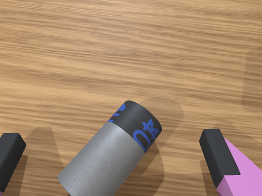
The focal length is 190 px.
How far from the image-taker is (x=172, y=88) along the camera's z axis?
129 mm

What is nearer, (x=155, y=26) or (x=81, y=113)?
(x=81, y=113)

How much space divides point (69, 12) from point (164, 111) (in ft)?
0.37

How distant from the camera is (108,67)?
0.441ft

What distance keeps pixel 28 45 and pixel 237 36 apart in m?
0.16

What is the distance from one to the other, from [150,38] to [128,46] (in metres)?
0.02

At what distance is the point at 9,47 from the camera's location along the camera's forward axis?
139 mm

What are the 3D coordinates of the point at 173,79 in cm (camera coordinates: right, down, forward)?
(3.0, -1.3, 13.2)

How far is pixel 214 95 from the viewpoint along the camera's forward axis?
12.7 cm

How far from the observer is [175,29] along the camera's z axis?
15.2cm

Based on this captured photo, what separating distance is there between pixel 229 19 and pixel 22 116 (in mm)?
173

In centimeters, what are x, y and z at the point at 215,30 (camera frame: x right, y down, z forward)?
(6.8, -5.5, 15.3)

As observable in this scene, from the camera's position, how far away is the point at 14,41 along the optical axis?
142mm

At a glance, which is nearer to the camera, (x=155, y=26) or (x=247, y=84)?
(x=247, y=84)

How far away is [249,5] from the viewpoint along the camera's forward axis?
167 millimetres

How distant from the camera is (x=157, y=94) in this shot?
126 millimetres
